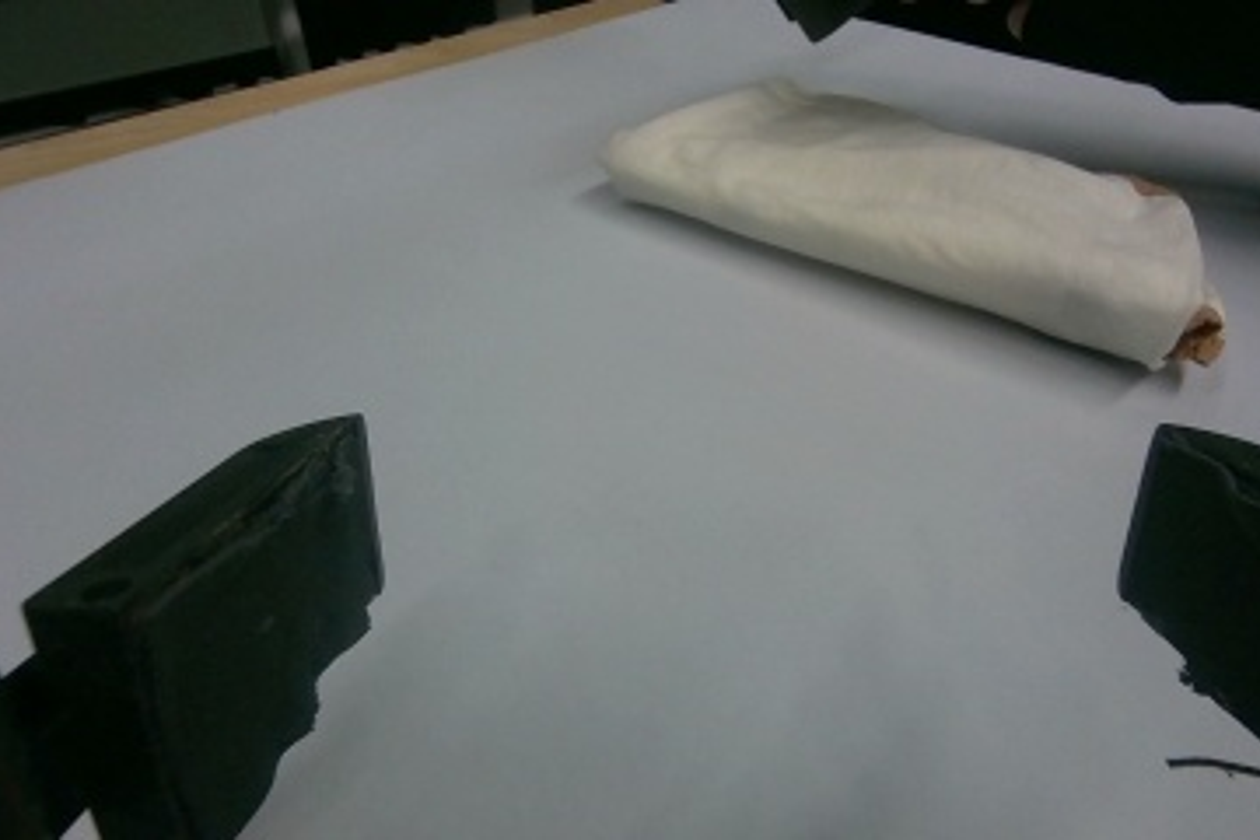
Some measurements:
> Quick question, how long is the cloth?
216 mm
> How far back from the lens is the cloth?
259 mm
